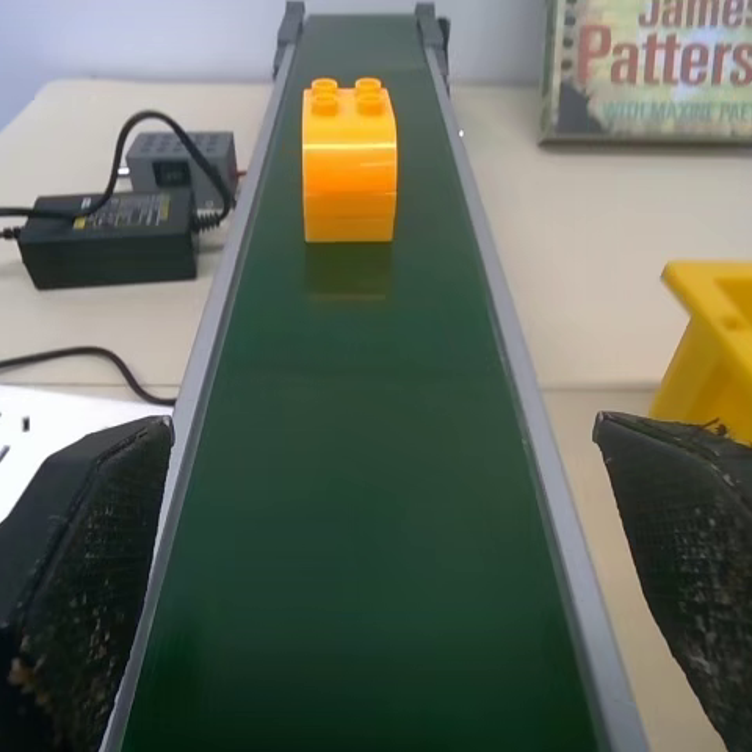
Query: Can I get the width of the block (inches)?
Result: 1.2 inches
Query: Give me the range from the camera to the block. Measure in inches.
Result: 7.8 inches
